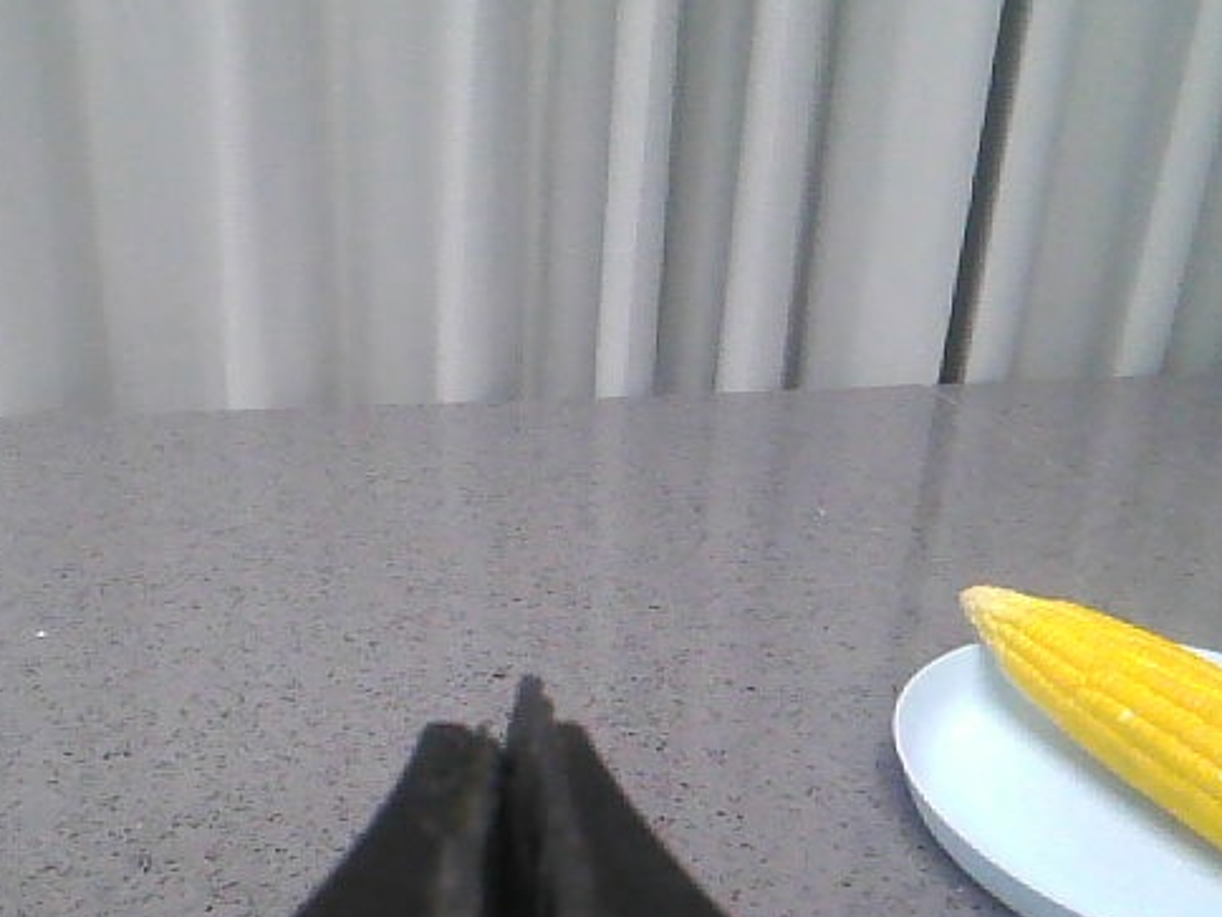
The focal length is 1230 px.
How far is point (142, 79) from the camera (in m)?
0.702
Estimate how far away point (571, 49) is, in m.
0.739
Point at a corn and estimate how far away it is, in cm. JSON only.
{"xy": [1200, 738], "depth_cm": 38.3}
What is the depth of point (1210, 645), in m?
0.520
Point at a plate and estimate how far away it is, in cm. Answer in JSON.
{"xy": [1044, 827], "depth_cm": 40.1}
